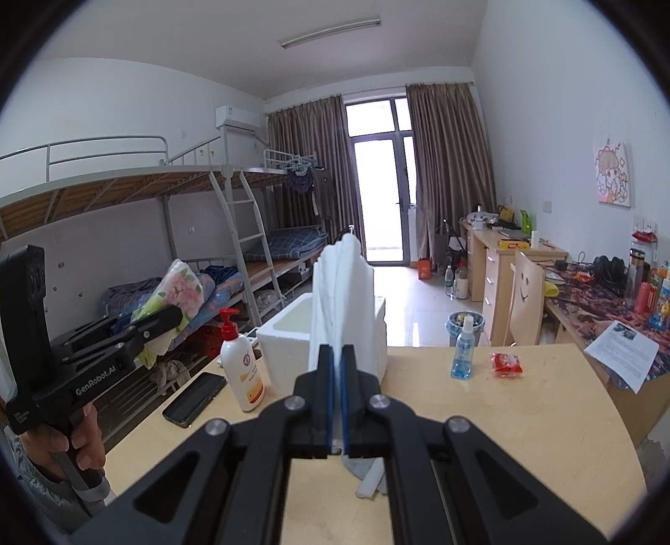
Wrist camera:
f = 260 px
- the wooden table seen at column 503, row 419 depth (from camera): 320 mm
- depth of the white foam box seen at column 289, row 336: 369 mm
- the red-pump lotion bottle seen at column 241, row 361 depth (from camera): 407 mm
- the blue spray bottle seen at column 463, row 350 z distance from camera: 428 mm
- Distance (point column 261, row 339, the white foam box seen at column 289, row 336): 53 mm
